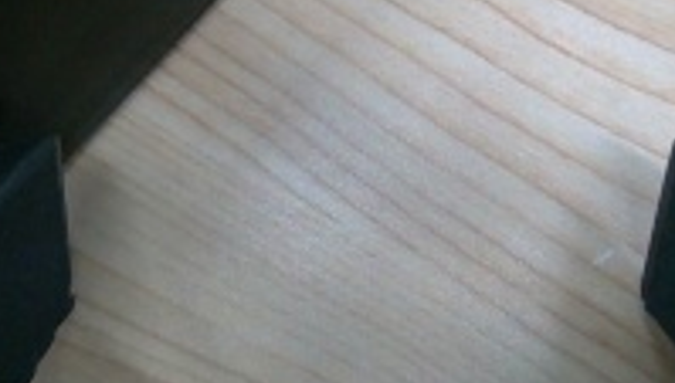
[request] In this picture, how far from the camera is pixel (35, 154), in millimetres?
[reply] Its depth is about 80 mm.
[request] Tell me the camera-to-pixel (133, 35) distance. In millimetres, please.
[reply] The camera is 104 mm from pixel (133, 35).
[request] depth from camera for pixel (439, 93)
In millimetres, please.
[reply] Pixel (439, 93) sits about 117 mm away.
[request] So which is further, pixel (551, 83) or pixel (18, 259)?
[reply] Pixel (551, 83), I'd say.
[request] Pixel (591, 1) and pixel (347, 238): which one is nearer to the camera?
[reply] Pixel (347, 238) is in front.
